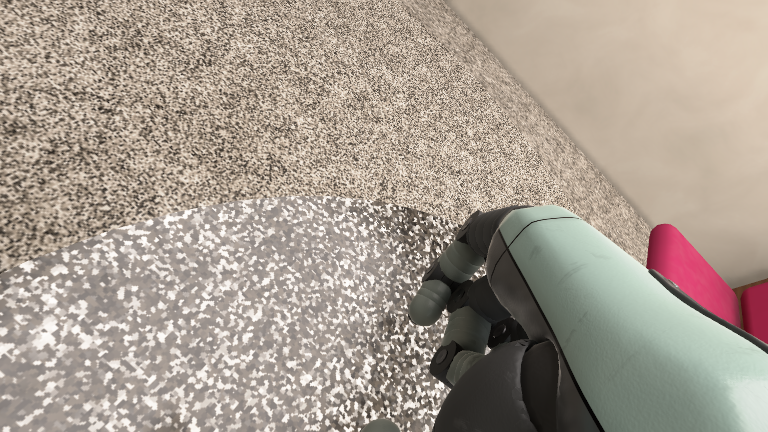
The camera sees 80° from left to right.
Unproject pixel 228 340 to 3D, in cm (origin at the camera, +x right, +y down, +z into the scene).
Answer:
(-13.6, 10.9, 39.9)

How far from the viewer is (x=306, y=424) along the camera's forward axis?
15.88 inches

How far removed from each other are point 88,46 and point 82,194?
47.4 cm

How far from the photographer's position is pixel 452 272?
7.40 inches

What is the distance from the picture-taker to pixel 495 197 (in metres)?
2.052

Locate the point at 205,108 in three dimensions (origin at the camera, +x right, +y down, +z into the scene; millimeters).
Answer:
(-550, -331, 1405)

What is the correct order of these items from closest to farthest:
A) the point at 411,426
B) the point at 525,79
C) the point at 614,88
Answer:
1. the point at 411,426
2. the point at 614,88
3. the point at 525,79

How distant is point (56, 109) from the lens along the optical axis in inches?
45.47

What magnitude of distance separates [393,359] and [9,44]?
132.0cm

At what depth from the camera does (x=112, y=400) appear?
33.4 cm

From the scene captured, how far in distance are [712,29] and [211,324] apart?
2.632 metres

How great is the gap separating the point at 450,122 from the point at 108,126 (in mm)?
1399

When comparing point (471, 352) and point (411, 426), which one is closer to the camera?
point (471, 352)

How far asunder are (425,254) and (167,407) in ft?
1.088

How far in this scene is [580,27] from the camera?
94.73 inches

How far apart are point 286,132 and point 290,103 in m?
0.135

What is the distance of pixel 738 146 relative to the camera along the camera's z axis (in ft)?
7.775

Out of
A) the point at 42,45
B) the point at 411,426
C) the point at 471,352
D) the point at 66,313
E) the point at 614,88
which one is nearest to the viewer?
the point at 471,352

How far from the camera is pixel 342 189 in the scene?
1.567m

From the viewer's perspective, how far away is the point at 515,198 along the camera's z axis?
2.139 m

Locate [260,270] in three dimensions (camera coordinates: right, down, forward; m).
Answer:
(-0.121, 0.053, 0.445)

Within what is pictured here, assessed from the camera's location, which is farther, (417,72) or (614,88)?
(614,88)

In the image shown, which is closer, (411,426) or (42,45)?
(411,426)
